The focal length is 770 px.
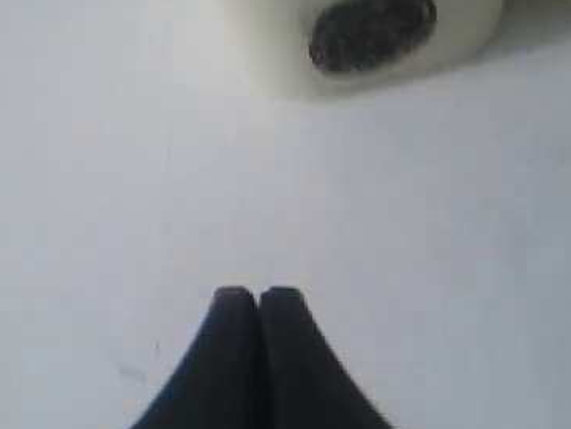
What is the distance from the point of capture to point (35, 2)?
0.550m

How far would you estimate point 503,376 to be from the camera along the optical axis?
0.331m

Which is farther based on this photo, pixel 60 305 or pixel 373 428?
pixel 60 305

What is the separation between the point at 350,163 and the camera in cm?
41.3

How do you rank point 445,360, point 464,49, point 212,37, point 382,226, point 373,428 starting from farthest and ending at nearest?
1. point 212,37
2. point 464,49
3. point 382,226
4. point 445,360
5. point 373,428

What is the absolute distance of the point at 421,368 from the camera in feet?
1.113

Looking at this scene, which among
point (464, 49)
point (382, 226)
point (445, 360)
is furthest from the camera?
point (464, 49)

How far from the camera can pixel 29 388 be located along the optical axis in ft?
1.201

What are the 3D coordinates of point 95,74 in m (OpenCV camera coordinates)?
(-0.123, -0.090, 0.490)

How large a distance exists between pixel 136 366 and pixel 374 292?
114 millimetres

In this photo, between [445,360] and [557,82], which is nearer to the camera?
[445,360]

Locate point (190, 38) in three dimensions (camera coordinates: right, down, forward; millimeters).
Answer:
(-62, -115, 496)

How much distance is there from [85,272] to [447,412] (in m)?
0.188

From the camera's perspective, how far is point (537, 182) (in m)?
0.386

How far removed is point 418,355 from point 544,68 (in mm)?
187

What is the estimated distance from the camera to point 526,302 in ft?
1.144

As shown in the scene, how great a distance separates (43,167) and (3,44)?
0.433ft

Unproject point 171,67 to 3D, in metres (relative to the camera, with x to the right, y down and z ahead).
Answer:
(-0.073, -0.093, 0.484)

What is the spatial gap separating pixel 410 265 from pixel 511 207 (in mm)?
57

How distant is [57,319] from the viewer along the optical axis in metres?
0.385

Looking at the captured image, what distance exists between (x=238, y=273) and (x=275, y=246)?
0.023 meters

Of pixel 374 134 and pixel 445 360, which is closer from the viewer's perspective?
pixel 445 360

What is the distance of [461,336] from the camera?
34.4 cm
